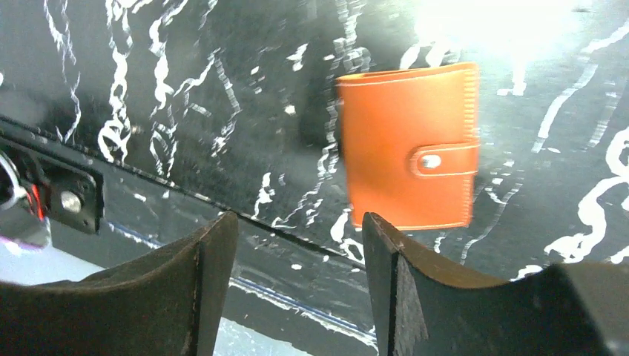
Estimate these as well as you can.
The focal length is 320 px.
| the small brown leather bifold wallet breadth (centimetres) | 7.9 |
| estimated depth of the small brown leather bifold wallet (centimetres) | 18.4 |
